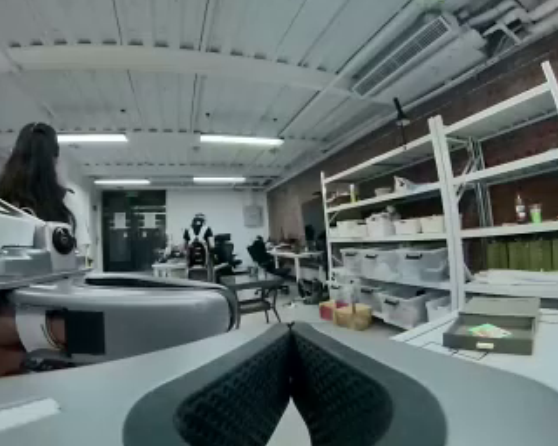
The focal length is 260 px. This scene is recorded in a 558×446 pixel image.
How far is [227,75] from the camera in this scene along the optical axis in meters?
2.281

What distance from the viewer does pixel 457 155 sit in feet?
7.598

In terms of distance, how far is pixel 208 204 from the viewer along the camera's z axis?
636.2cm

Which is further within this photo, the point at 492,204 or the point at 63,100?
the point at 63,100

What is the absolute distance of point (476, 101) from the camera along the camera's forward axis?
204.1 cm

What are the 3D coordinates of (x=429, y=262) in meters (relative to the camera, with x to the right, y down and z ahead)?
(1.291, 0.362, 2.075)

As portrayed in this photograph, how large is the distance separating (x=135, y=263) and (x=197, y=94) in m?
4.834

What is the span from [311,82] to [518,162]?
2.121 m

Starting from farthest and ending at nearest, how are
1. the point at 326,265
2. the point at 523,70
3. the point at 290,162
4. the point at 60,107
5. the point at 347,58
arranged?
the point at 290,162 > the point at 326,265 > the point at 60,107 > the point at 347,58 > the point at 523,70

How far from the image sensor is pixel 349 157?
418.2cm

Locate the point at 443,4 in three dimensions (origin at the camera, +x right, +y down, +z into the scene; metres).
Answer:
(1.390, -1.815, 1.524)

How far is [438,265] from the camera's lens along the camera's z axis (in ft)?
6.666

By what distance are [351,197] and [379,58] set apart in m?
1.660

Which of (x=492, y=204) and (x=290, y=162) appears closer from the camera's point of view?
(x=492, y=204)

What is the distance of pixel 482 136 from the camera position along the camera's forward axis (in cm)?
201.3

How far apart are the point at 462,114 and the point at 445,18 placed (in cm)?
106.3

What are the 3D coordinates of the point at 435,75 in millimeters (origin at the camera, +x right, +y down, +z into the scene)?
(1579, -1460, 2141)

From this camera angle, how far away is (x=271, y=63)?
2403 millimetres

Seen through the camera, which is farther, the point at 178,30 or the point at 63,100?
the point at 63,100

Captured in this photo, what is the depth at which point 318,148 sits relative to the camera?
5.010 metres

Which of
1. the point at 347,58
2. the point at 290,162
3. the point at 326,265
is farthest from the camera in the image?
the point at 290,162

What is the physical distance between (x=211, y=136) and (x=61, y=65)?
2014 mm

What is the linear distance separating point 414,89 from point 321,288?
305.1cm
